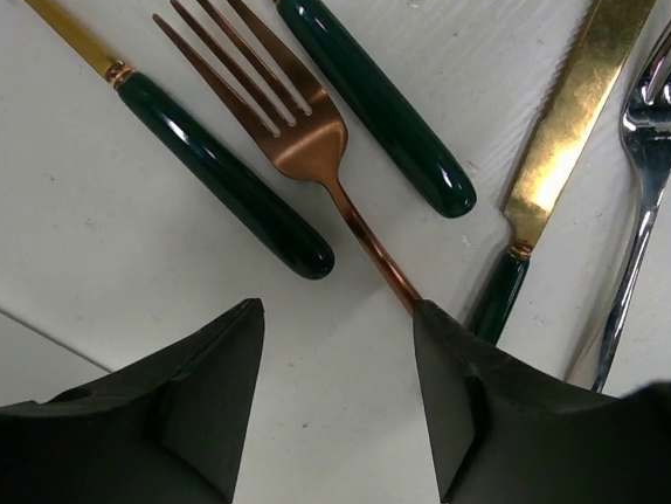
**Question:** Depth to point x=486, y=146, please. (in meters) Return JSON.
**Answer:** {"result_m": 0.141}

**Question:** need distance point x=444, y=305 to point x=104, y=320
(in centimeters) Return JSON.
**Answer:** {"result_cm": 13.3}

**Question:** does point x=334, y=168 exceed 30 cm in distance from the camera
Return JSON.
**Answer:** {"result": false}

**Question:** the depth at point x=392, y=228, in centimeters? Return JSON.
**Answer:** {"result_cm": 15.6}

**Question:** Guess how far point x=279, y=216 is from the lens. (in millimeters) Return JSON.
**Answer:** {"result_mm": 148}

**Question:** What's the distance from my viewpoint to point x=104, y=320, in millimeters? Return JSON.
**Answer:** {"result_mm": 182}

